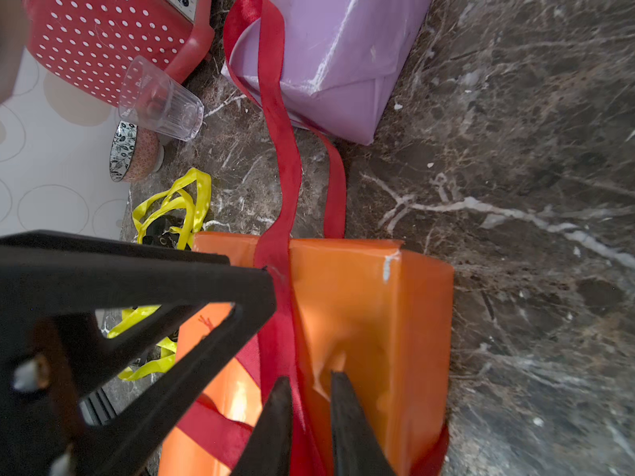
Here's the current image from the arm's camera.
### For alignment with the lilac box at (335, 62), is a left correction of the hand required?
no

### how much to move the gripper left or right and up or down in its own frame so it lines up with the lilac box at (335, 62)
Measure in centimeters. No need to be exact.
right 1 cm, up 10 cm

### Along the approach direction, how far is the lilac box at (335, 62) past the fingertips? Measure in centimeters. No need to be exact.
approximately 13 cm

